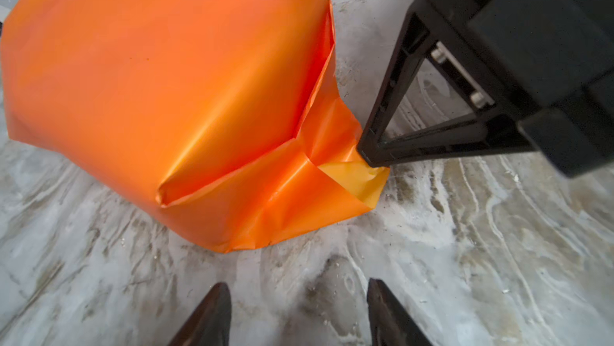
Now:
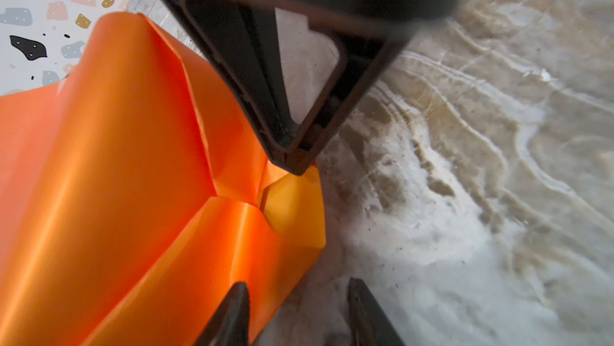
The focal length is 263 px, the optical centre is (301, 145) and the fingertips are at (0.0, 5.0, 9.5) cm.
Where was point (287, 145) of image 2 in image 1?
[385, 149]
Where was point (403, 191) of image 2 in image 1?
[414, 196]
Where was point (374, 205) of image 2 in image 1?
[392, 195]
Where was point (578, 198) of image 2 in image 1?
[504, 243]
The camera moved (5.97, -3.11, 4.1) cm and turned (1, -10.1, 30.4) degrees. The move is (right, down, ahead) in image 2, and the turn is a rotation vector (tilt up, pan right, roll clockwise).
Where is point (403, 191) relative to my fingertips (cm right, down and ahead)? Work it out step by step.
In image 1: (414, 196)
Lens distortion: small
Without the rotation = (414, 196) rotated by (-1, 10.1, -30.4) degrees = (485, 122)
Disparity in x = 485 - 403 = 82 px
Pixels from centre = 485 - 301 = 184 px
Depth = (focal length · move right - pixels from centre · move ahead) / disparity = (263 · 5.97 - 184 · 4.1) / 82 = (1570.11 - 754.4) / 82 = 815.71 / 82 = 9.9 cm
Right of the camera = (x - centre x) · depth / focal length = (403 - 301) · 9.9 / 263 = 3.8 cm
Down from the camera = (y - centre y) · depth / focal length = (191 - 145) · 9.9 / 263 = 1.7 cm
From the fingertips = (right, down, depth) - fingertips = (3.8, 1.7, 9.9) - (0.0, 5.0, 9.5) = (3.8, -3.3, 0.4) cm
Is that point where the fingertips would close? no
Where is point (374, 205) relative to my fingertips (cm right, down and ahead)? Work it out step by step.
In image 1: (392, 195)
Lens distortion: small
Without the rotation = (392, 195) rotated by (-1, 10.1, -30.4) degrees = (462, 134)
Disparity in x = 462 - 374 = 88 px
Pixels from centre = 462 - 301 = 161 px
Depth = (focal length · move right - pixels from centre · move ahead) / disparity = (263 · 5.97 - 161 · 4.1) / 88 = (1570.11 - 660.1) / 88 = 910.01 / 88 = 10.3 cm
Right of the camera ≈ 2.9 cm
Down from the camera ≈ 2.2 cm
From the fingertips = (right, down, depth) - fingertips = (2.9, 2.2, 10.3) - (0.0, 5.0, 9.5) = (2.9, -2.8, 0.8) cm
Is that point where the fingertips would close? no
